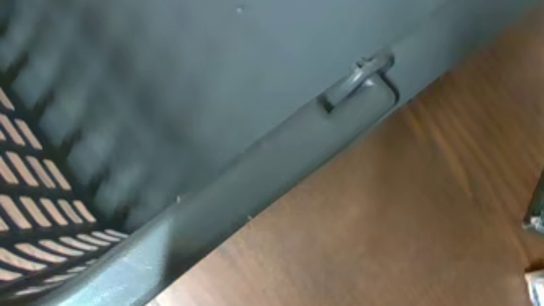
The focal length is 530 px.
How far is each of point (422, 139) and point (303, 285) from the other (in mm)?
153

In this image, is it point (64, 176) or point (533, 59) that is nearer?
point (64, 176)

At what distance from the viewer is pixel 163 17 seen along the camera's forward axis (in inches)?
17.24

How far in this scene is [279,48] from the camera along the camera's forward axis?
1.432 ft

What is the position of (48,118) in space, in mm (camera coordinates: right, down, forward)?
(-173, -27, 419)

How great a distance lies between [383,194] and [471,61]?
0.454 feet

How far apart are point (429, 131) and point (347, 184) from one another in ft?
0.270

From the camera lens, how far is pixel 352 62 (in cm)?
43.5

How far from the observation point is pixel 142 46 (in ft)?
1.419

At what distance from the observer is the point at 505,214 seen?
1.380 ft

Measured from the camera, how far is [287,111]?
0.426 metres

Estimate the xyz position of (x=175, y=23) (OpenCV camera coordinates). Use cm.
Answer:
(-7.8, -10.6, 43.7)

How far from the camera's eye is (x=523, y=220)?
0.418 m

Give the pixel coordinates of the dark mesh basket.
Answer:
[232, 30]

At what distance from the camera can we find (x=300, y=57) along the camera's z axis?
1.430ft

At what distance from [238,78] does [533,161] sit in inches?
9.99
